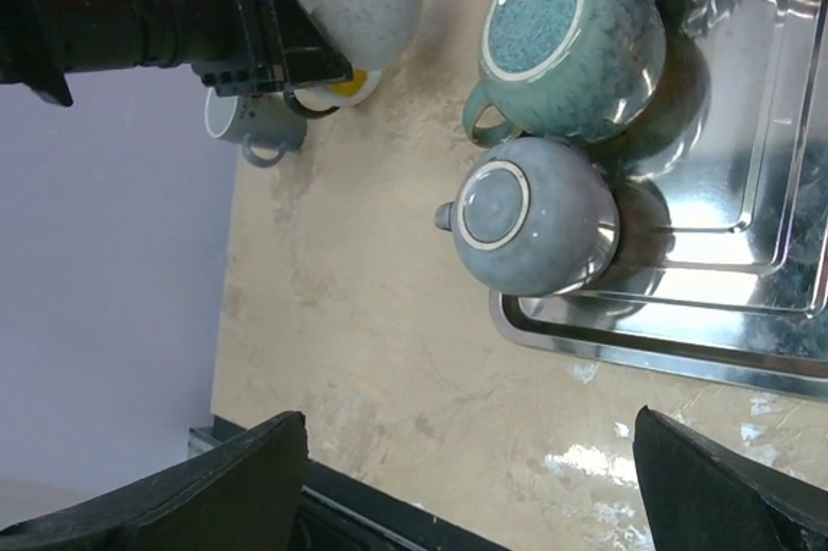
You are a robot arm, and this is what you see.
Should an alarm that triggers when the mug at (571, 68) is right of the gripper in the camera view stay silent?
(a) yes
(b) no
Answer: (b) no
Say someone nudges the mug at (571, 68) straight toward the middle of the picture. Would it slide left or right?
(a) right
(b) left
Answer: (b) left
